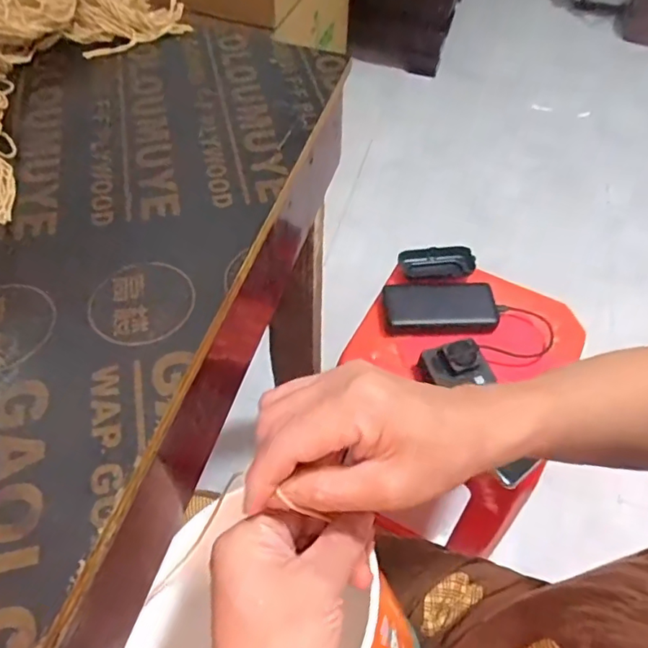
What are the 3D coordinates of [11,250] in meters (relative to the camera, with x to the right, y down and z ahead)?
(-0.201, -0.048, 0.334)

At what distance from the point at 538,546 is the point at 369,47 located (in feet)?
5.347

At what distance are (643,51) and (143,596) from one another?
2509mm

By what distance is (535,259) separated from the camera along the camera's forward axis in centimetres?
175.6

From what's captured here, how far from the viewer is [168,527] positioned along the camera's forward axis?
14.07 inches

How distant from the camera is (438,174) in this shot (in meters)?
1.647

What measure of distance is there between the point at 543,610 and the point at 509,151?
1.676 m

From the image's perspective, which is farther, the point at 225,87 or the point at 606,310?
the point at 606,310

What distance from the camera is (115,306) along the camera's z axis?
0.314 m

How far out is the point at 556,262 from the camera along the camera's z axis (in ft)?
5.782

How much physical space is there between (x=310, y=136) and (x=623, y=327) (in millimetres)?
1686

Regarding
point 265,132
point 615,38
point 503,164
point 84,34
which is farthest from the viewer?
point 615,38

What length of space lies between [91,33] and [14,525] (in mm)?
422

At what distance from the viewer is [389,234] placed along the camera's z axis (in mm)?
1698

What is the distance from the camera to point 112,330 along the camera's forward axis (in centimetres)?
30.5

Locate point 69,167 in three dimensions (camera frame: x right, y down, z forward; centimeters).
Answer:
(-18.5, -11.4, 37.8)

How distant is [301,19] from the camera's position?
55.81 inches

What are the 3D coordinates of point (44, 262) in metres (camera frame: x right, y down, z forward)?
(-0.178, -0.039, 0.330)

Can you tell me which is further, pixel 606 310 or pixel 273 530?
pixel 606 310

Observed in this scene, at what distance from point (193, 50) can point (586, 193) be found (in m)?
1.668

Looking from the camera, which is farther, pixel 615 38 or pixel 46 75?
pixel 615 38

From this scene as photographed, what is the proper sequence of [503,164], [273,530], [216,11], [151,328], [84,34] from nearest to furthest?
[273,530]
[151,328]
[84,34]
[216,11]
[503,164]

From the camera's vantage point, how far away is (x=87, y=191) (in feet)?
1.196
